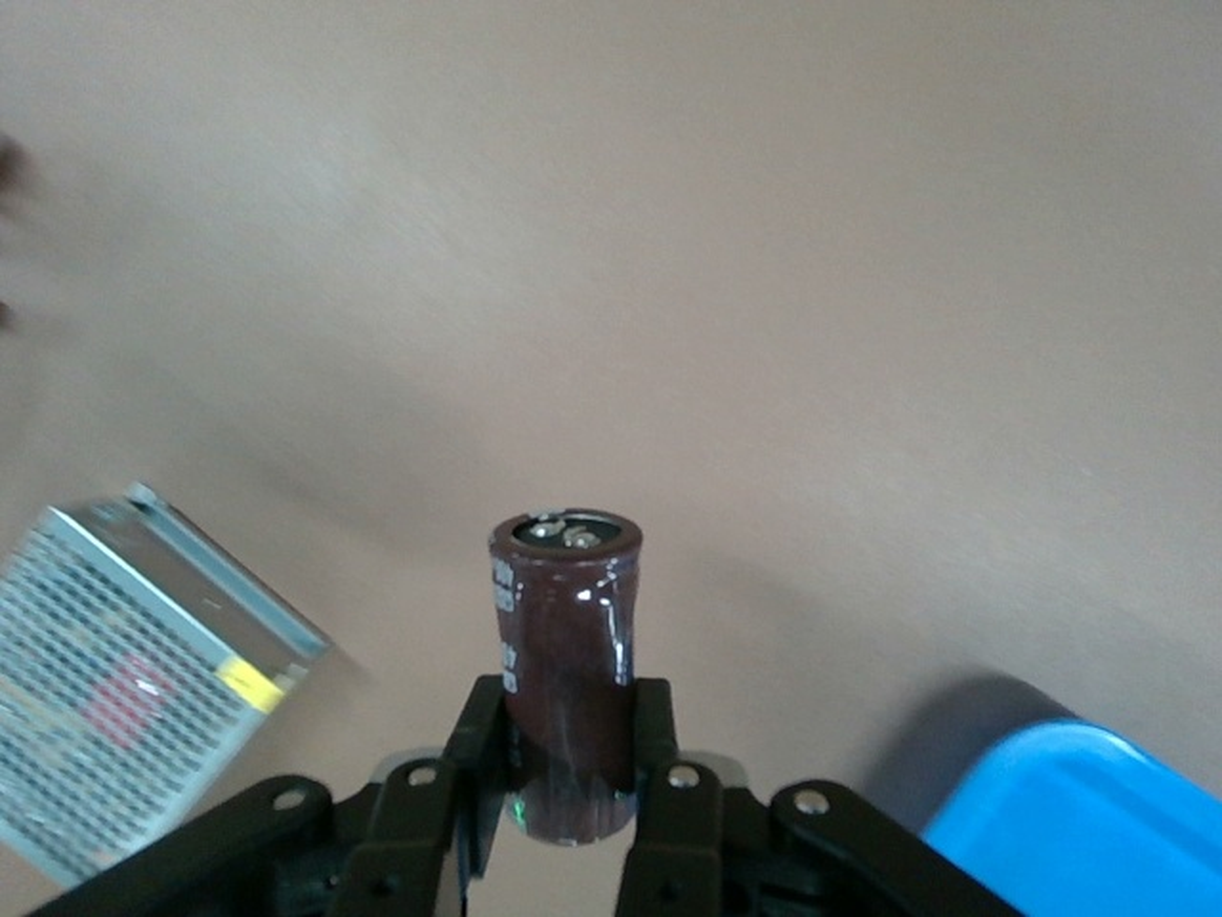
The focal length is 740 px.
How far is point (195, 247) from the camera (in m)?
0.28
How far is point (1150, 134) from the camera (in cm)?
26.8
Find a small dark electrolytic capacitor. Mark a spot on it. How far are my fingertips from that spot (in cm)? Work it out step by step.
Where the fingertips would meet: at (570, 746), depth ≈ 16.4 cm
Small dark electrolytic capacitor: at (562, 564), depth ≈ 13.3 cm
Ahead = object depth - fingertip depth = 13.3 - 16.4 = -3.1 cm
Right of the fingertips ≈ 0.0 cm
Down from the fingertips ≈ -4.5 cm
Total distance = √(ahead² + right² + down²) = √((-3.1)² + 0.0² + (-4.5)²) = 5.5 cm
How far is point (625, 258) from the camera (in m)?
0.28
